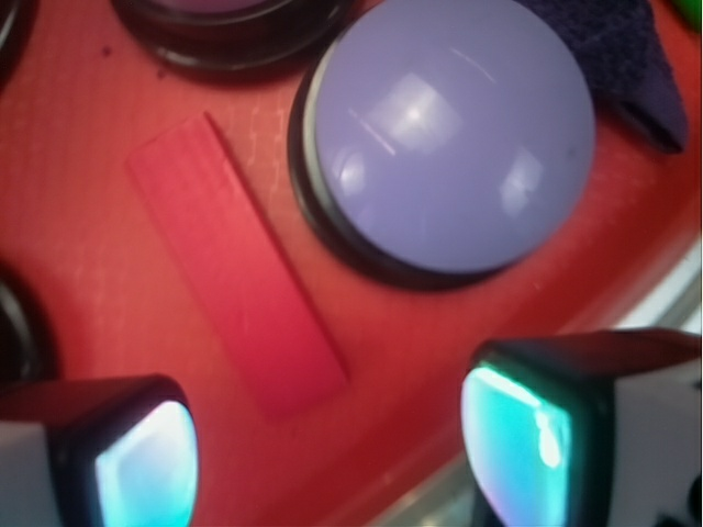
The real width of the red block is roughly 1.1 inches.
The true length of the red block, not its pixel size, is 3.6 inches.
Going straight from the dark blue cloth at x=616, y=55 to the lilac button at x=454, y=132 covers 2.7 inches.
